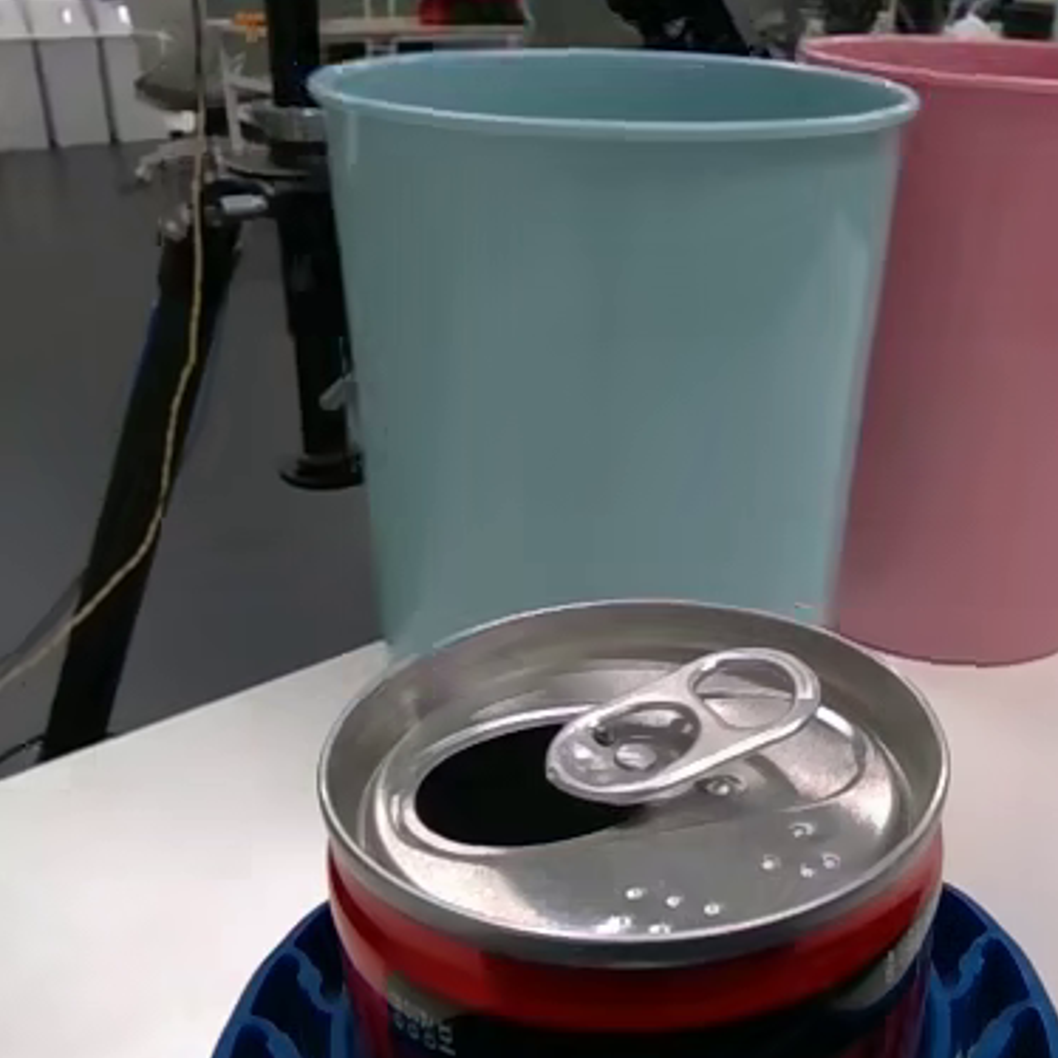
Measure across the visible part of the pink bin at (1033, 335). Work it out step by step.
True size ≈ 26.4 cm
Opposite edges: (978, 663), (1030, 43)
Size in pixels = sqrt((1030 - 978)^2 + (663 - 43)^2) = 622 px
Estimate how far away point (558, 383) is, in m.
0.263
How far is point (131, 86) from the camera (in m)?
5.592
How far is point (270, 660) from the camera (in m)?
1.987
